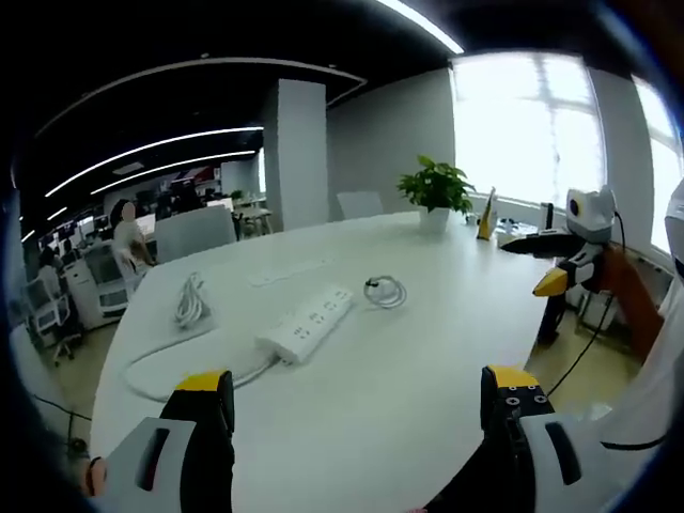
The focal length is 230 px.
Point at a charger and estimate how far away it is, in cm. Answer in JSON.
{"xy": [385, 289], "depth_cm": 49.1}
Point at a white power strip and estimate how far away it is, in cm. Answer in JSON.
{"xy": [306, 324], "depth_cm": 35.1}
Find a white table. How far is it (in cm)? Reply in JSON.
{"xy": [428, 354], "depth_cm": 31.1}
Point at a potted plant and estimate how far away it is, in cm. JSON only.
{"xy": [437, 192], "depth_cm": 88.3}
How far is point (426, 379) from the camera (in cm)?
26.3
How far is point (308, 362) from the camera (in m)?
0.307
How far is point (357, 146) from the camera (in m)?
3.189
